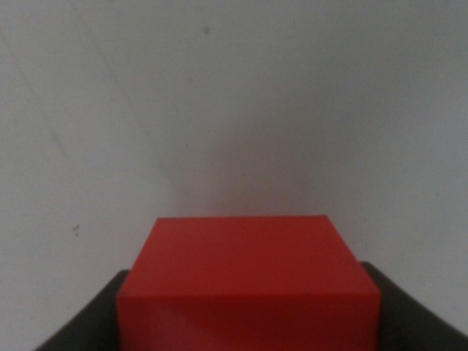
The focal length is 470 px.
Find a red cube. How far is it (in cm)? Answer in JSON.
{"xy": [249, 291], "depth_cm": 9.4}
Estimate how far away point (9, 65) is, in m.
0.15
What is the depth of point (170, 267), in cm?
10.9
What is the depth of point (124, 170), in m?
0.16
